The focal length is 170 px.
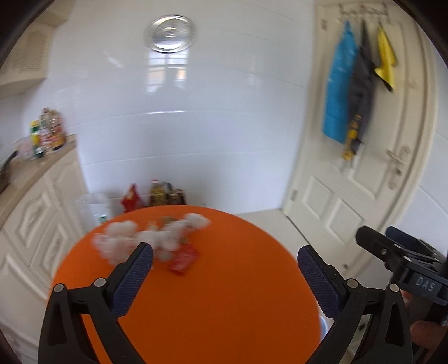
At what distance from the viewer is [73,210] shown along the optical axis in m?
0.62

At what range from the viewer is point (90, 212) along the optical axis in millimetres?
777

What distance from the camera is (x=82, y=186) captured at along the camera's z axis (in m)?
0.71

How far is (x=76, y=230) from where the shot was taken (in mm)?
627
